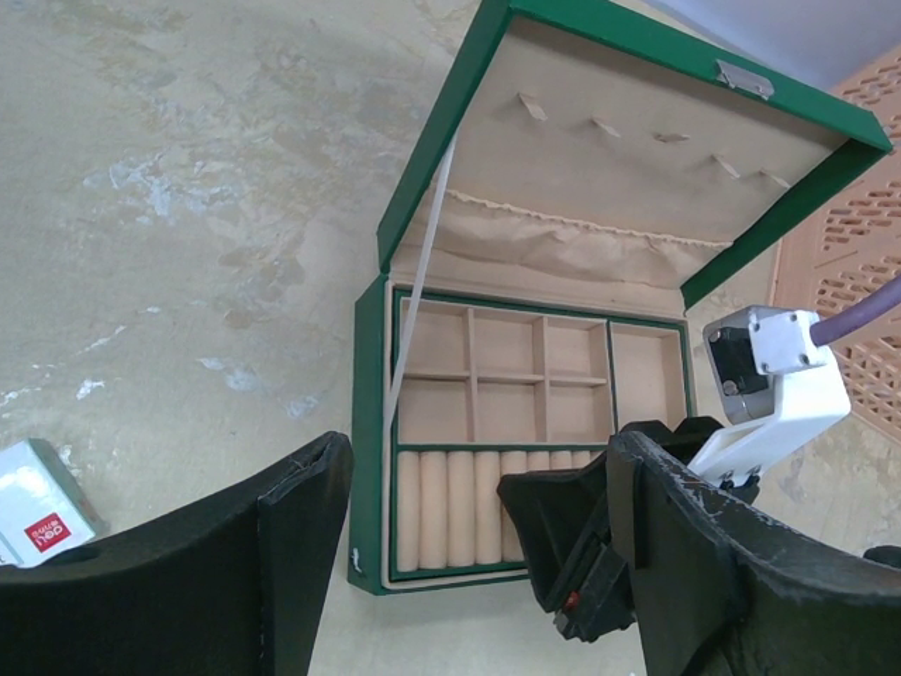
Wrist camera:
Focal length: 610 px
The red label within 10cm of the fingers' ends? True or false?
false
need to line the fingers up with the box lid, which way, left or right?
right
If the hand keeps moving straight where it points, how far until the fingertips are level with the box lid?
20.4cm
